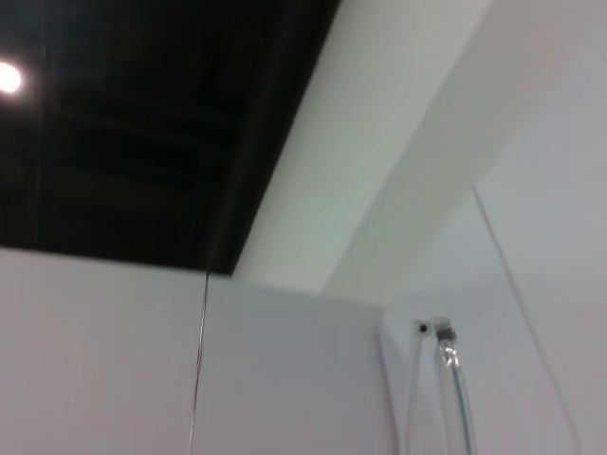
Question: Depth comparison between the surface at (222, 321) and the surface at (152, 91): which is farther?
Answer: The surface at (152, 91).

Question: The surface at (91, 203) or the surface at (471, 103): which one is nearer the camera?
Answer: The surface at (471, 103).

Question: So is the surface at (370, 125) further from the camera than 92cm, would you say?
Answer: Yes.

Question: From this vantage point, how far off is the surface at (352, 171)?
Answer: Approximately 213cm.

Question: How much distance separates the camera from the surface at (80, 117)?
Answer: Approximately 325cm.

